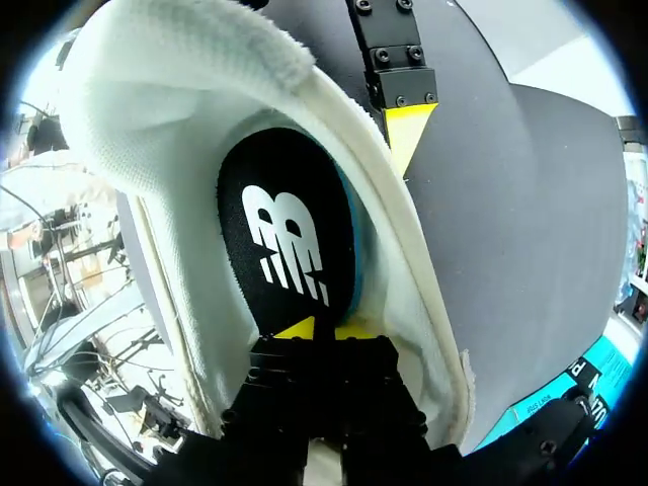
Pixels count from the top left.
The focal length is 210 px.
<question>Is the gap between the camera and the spot at column 478, row 84 smaller than 45 millimetres? Format: JSON</question>
<answer>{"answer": false}</answer>
<question>Next, the distance between the spot at column 390, row 100 and the spot at column 442, row 285. (in millimeters) A rough figure will do. Format: JSON</question>
<answer>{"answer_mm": 108}</answer>
<question>How much extra distance from the camera does the spot at column 498, row 319 have compared with the spot at column 390, row 100, in millimeters? A rough figure will do. Format: JSON</question>
<answer>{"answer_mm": 56}</answer>
<question>How far is the spot at column 473, row 249 from where the picture was taken, in millimeters? A rough figure will do. Format: JSON</question>
<answer>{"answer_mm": 109}</answer>
<question>If you stretched a string from the spot at column 153, row 296 straight to the spot at column 478, row 84, how long would it be, in millimeters? A rough figure will do. Format: JSON</question>
<answer>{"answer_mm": 339}</answer>
